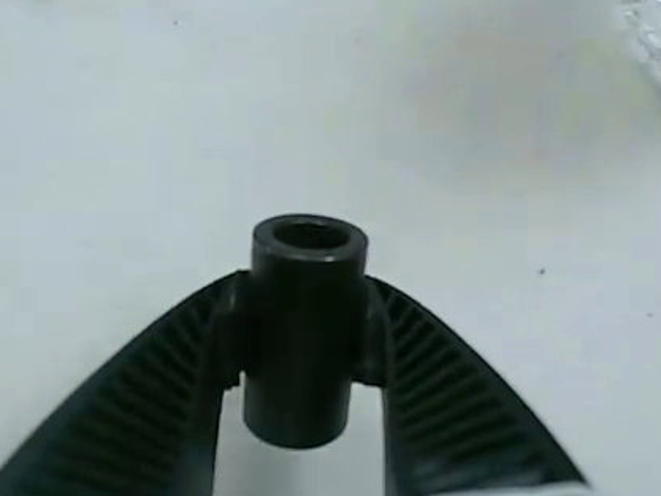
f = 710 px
Query: From where this photo was taken, how far away is the point at 612,287? Use centimeters. Use a full sentence.
Result: The distance between the lens and the point at 612,287 is 21.3 centimetres.
Query: From where this photo was taken, how far away is the point at 455,125? Use centimeters. Use a full sentence.
Result: The distance between the lens and the point at 455,125 is 21.9 centimetres.
Query: From where this photo was taken, how far away is the point at 183,452? Use centimeters. Use a full sentence.
Result: The distance between the lens and the point at 183,452 is 9.4 centimetres.
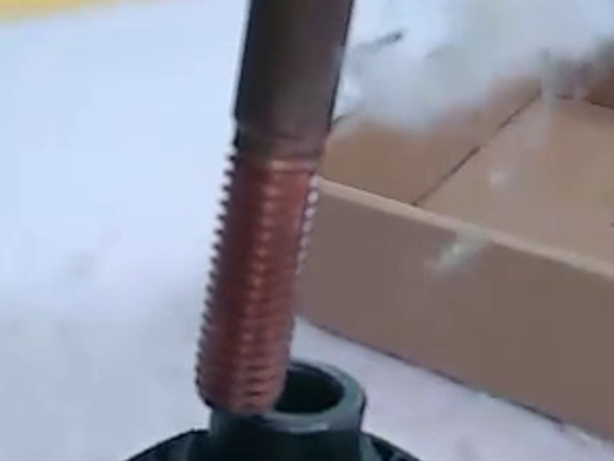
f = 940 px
Query: From where this photo was taken, how far away is the point at 112,160? Use centimeters. Use a full sentence.
Result: The distance between the lens and the point at 112,160 is 31.4 centimetres.
Query: From where this photo was taken, how far away is the point at 210,371? Use centimeters. Use a full sentence.
Result: The distance between the lens and the point at 210,371 is 9.9 centimetres.
Query: From where this photo was taken, how far away is the point at 405,334? Use centimeters. Use a full sentence.
Result: The distance between the lens and the point at 405,334 is 21.0 centimetres.
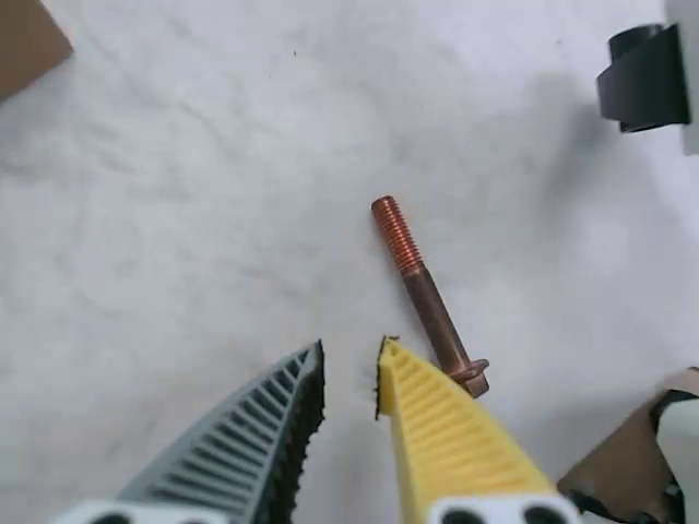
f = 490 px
Query: From where this photo was taken, how far away is the copper bolt at 426,294? Use centimeters. Use a full sentence.
Result: The distance between the lens and the copper bolt at 426,294 is 18.3 centimetres.
Query: From where this photo was taken, how far away is the point at 556,157? Use centimeters. Use a full sentence.
Result: The distance between the lens and the point at 556,157 is 20.7 centimetres.
Query: From where this photo was taken, how far away is the point at 168,131? Use centimeters. Use a full sentence.
Result: The distance between the lens and the point at 168,131 is 18.4 centimetres.
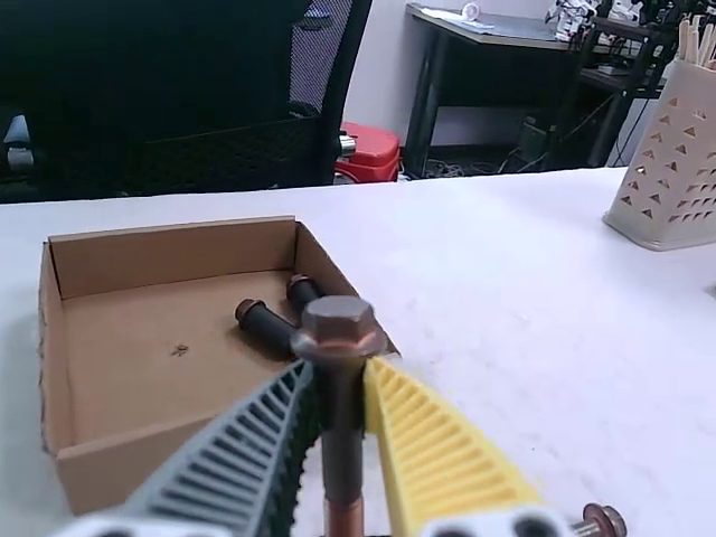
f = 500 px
Query: From where this photo was taken, how far away is the point at 120,105? Use centimeters. Use a full sentence.
Result: The distance between the lens and the point at 120,105 is 63.7 centimetres.
Query: From where this photo was taken, how far away is the copper bolt at 336,337? Use centimeters. Use a full sentence.
Result: The distance between the lens and the copper bolt at 336,337 is 10.9 centimetres.
Query: From where this photo was taken, how far away is the point at 165,17? Use centimeters. Use a full sentence.
Result: The distance between the lens and the point at 165,17 is 59.7 centimetres.
